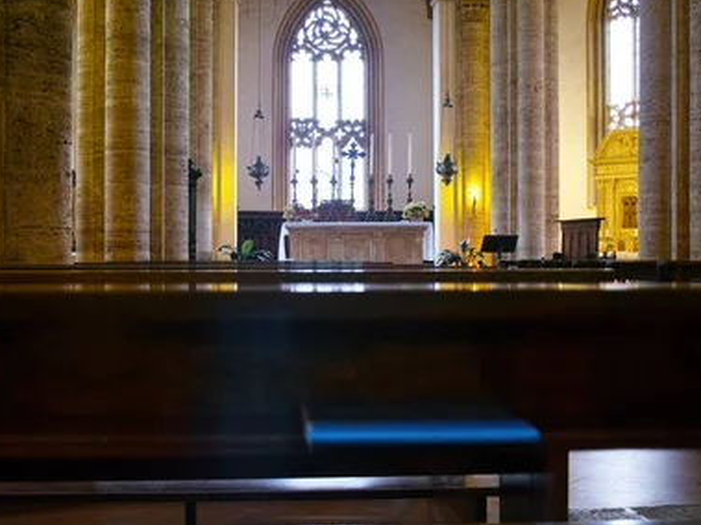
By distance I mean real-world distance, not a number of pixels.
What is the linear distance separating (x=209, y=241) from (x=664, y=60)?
947cm

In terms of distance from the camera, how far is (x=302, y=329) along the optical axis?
1.40m

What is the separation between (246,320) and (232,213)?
22017 millimetres

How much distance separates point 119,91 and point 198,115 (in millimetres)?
6875

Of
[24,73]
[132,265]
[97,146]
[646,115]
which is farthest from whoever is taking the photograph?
[646,115]

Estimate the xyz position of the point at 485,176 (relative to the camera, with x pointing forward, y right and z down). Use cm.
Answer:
(2273, 354, -227)

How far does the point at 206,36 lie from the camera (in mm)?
16602

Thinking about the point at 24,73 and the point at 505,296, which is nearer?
the point at 505,296

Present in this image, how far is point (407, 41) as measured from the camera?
29.0 meters

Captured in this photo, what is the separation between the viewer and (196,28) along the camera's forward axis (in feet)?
53.7

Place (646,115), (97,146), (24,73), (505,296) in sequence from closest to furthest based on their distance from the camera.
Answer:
(505,296)
(24,73)
(97,146)
(646,115)

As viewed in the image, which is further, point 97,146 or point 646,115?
point 646,115

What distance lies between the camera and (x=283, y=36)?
2878cm

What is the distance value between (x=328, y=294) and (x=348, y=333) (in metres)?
0.19

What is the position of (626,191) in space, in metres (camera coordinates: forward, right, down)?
(23.81, 7.50, -1.95)

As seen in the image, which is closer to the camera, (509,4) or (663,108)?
(663,108)

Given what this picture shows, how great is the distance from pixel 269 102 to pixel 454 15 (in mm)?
7676

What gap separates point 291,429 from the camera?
154 cm

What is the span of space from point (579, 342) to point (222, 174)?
21450mm

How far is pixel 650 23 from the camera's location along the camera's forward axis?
11434 mm

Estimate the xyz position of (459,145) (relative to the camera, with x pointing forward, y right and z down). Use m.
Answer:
(22.95, 2.89, -3.14)

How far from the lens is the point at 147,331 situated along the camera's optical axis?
1.44 m

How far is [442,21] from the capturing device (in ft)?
76.9
